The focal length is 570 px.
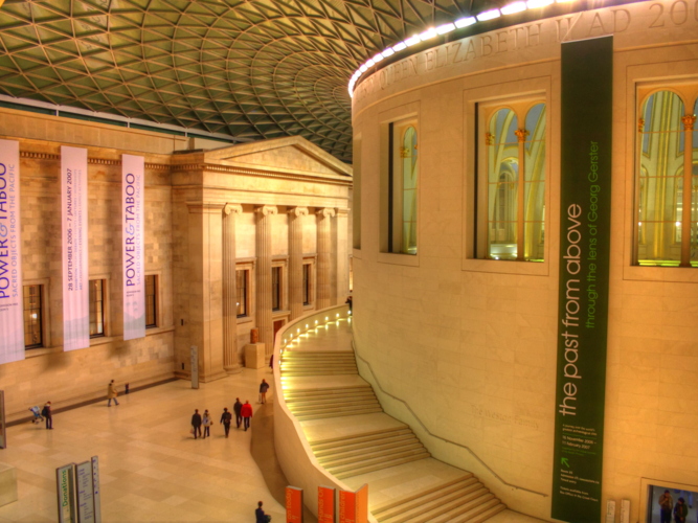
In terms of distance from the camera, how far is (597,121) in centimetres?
1362

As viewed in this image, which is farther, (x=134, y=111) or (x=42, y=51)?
(x=134, y=111)

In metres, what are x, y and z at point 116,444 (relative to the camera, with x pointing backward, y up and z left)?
(-19.66, -6.32, 8.04)

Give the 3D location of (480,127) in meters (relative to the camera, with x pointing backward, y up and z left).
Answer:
(-16.10, 3.82, -3.74)

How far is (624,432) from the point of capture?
1386 centimetres

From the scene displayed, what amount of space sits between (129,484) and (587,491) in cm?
1260

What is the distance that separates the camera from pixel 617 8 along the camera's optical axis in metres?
13.5

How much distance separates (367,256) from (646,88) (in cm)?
1038

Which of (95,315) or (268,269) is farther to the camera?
(268,269)

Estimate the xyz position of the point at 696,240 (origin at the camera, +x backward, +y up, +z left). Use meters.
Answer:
(-17.56, 0.67, -10.77)

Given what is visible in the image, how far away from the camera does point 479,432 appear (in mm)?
15974

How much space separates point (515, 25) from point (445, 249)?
627 cm

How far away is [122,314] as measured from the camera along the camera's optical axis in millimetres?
25560

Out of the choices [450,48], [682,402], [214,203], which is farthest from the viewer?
[214,203]

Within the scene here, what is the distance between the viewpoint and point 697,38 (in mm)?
12728

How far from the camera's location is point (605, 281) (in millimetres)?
13701

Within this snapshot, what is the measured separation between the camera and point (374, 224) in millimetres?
20044

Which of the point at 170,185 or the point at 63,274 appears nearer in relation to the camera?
the point at 63,274

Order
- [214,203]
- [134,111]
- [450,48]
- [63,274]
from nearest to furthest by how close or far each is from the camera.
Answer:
[450,48]
[63,274]
[214,203]
[134,111]

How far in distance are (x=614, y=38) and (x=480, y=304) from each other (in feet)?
24.3

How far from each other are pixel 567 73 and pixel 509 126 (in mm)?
7489

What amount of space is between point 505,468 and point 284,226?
2240 centimetres

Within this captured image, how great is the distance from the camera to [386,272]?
19231mm
